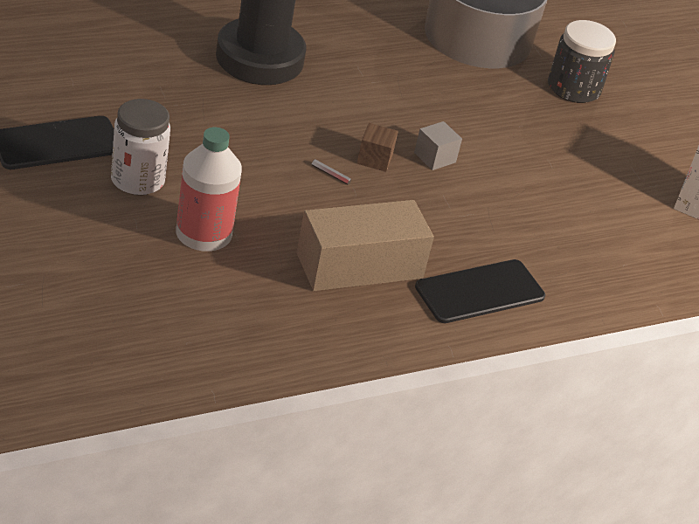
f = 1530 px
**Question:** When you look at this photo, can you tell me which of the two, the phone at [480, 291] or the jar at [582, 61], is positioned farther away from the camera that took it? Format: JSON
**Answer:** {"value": "jar"}

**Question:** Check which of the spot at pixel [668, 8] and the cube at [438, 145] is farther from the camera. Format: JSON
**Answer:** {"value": "spot at pixel [668, 8]"}

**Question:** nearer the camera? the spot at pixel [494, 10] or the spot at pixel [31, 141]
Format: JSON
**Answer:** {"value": "spot at pixel [31, 141]"}

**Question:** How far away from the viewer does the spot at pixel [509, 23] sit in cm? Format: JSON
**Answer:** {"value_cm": 220}

